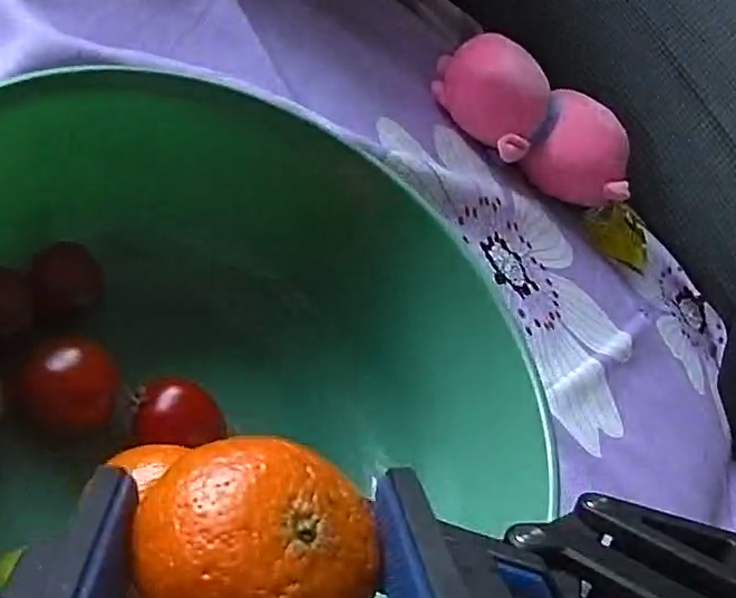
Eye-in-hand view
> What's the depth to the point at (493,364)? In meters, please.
0.222 meters
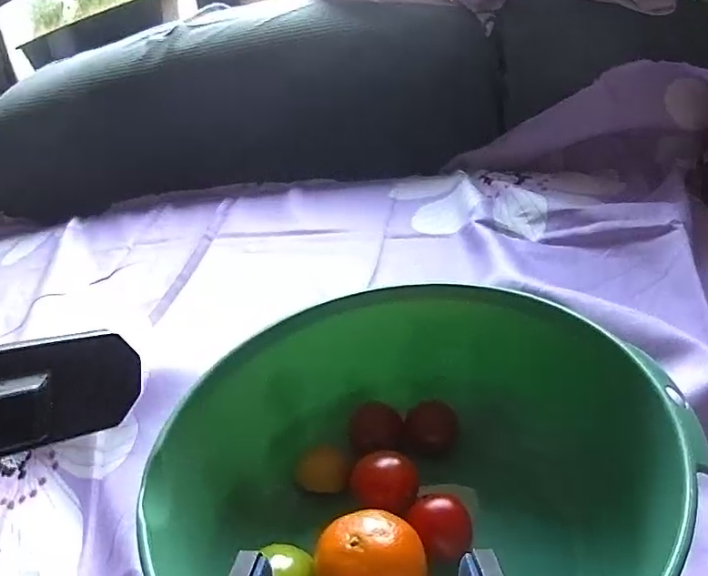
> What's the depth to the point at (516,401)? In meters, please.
0.260 meters
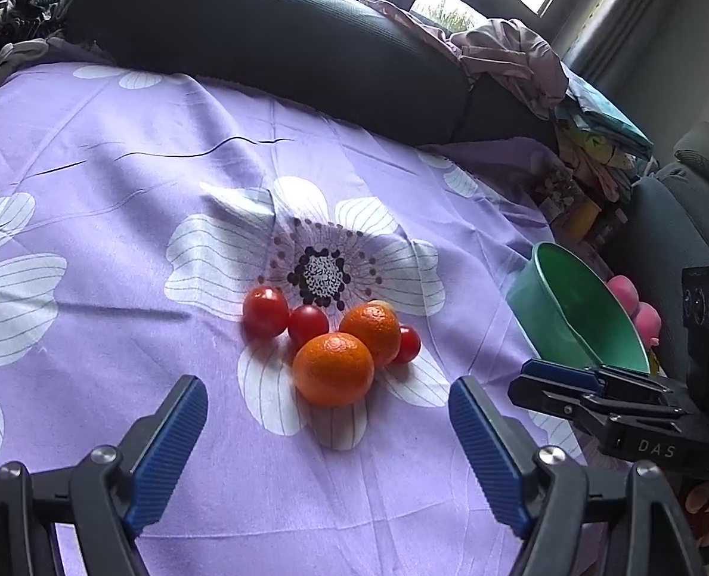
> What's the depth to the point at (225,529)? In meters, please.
0.117 meters
